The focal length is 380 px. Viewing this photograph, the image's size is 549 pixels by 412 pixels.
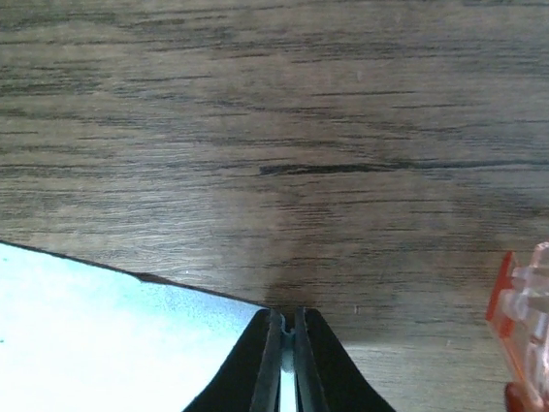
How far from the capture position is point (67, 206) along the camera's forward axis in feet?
0.30

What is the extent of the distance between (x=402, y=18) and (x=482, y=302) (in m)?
0.07

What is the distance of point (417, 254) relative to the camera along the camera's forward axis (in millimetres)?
87

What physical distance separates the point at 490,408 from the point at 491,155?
0.229 feet

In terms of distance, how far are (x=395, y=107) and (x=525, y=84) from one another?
25 millimetres

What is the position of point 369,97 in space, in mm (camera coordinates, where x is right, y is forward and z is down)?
(19, 76, -22)

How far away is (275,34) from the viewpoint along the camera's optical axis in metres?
0.07

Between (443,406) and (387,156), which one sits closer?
(387,156)

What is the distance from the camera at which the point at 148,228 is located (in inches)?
3.61

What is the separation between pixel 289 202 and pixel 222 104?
1.02 inches

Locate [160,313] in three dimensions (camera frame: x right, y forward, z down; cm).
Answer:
(-3.0, 10.0, 2.8)

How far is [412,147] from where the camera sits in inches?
3.10

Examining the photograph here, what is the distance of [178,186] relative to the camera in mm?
87

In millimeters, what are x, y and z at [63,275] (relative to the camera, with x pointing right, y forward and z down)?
(-55, 99, 18)

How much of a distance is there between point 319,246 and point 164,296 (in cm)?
4.2

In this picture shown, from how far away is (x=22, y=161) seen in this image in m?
0.09

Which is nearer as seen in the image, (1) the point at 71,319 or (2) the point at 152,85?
(2) the point at 152,85

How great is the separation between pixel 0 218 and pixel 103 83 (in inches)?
1.80

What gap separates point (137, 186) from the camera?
88 mm

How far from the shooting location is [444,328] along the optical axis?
9.3cm

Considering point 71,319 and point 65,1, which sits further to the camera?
point 71,319
